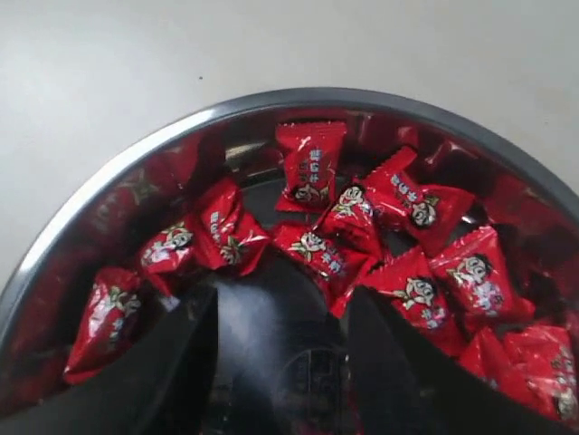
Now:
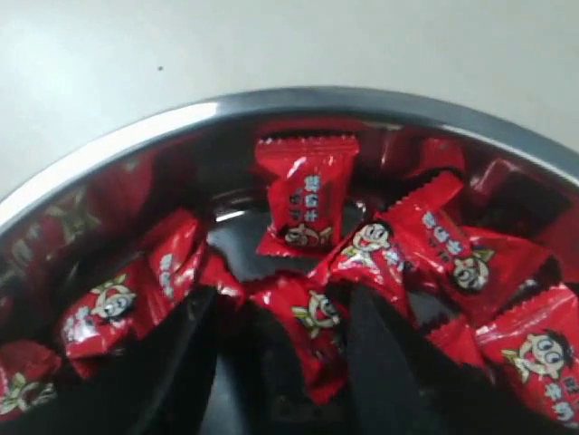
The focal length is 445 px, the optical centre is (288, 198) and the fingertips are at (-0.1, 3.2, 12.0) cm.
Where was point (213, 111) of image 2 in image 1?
[240, 106]
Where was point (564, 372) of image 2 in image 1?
[485, 279]
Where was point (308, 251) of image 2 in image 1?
[312, 206]
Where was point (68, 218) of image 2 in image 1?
[136, 188]
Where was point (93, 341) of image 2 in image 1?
[167, 262]
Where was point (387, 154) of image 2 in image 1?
[365, 135]
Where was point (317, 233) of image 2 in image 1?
[318, 191]
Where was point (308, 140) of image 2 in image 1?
[312, 124]
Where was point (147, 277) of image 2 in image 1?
[199, 226]
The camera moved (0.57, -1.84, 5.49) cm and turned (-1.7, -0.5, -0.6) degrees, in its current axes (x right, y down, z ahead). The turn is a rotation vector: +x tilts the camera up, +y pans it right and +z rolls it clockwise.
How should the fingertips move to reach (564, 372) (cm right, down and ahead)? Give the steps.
Same point in image 1: (485, 279)
Lens distortion: small
Without the rotation = (485, 279) rotated by (1.7, 0.5, 0.6) degrees = (488, 268)
Disparity in y = 268 - 372 = -104 px
Pixels from centre = 268 - 198 = 70 px
Depth = (focal length * move down - pixels from centre * move ahead) / disparity = (445 * (-1.84) - 70 * 5.49) / (-104) = (-818.8 - 384.3) / (-104) = -1203.1 / (-104) = 11.6 cm
Right of the camera = (x - centre x) * depth / focal length = (564 - 288) * 11.6 / 445 = 7.2 cm
Down from the camera = (y - centre y) * depth / focal length = (372 - 198) * 11.6 / 445 = 4.5 cm
Offset = (right, down, depth) - fingertips = (7.2, 4.5, 11.6) - (-0.1, 3.2, 12.0) = (7.3, 1.3, -0.4) cm
Would the fingertips close on that exact spot? no
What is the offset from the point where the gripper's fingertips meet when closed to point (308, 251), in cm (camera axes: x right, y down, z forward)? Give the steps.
Same point in image 1: (312, 206)
Lens distortion: small
Without the rotation = (312, 206) rotated by (1.7, 0.5, 0.6) degrees = (316, 193)
Disparity in y = 193 - 251 = -58 px
Pixels from centre = 193 - 198 = -5 px
Depth = (focal length * move down - pixels from centre * move ahead) / disparity = (445 * (-1.84) - (-5) * 5.49) / (-58) = (-818.8 - (-27.45)) / (-58) = -791.35 / (-58) = 13.6 cm
Right of the camera = (x - centre x) * depth / focal length = (308 - 288) * 13.6 / 445 = 0.6 cm
Down from the camera = (y - centre y) * depth / focal length = (251 - 198) * 13.6 / 445 = 1.6 cm
Offset = (right, down, depth) - fingertips = (0.6, 1.6, 13.6) - (-0.1, 3.2, 12.0) = (0.7, -1.6, 1.6) cm
Would the fingertips close on that exact spot? no
